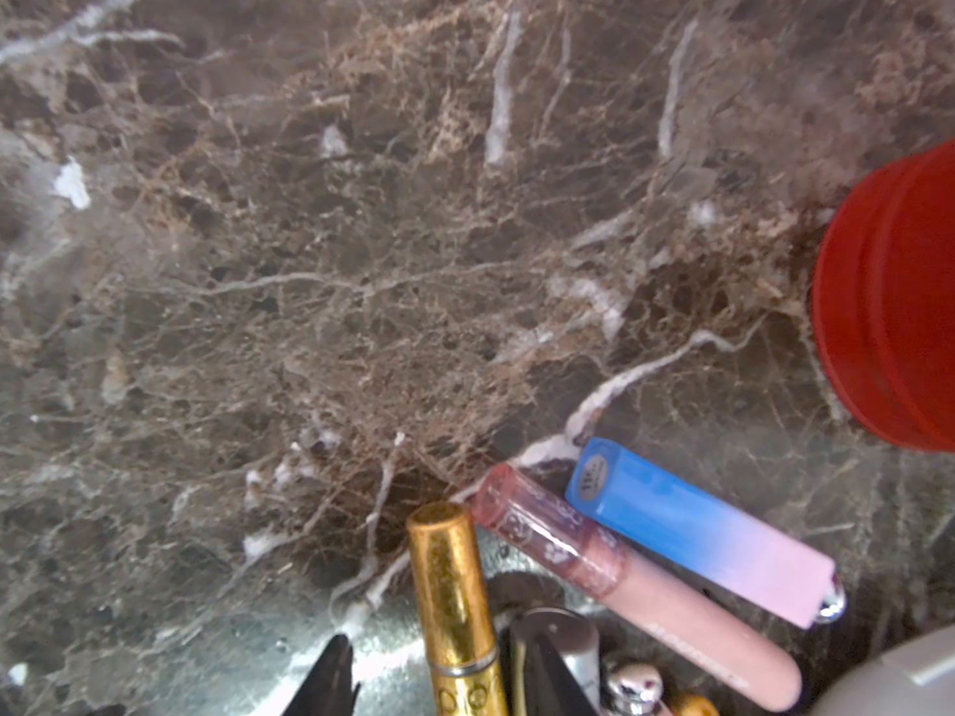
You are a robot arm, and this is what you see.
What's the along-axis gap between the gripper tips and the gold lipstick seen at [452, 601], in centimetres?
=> 1.3 cm.
